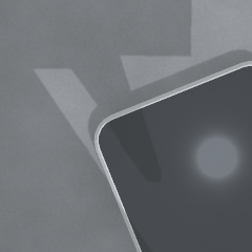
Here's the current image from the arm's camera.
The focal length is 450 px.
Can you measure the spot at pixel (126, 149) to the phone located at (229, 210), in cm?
4.5cm
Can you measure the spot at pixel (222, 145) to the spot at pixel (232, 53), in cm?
3.7cm
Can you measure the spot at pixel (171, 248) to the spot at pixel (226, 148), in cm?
4.3cm
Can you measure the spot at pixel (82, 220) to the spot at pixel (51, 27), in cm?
7.6cm
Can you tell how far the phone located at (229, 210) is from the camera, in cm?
16.4cm
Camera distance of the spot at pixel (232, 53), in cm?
17.1cm
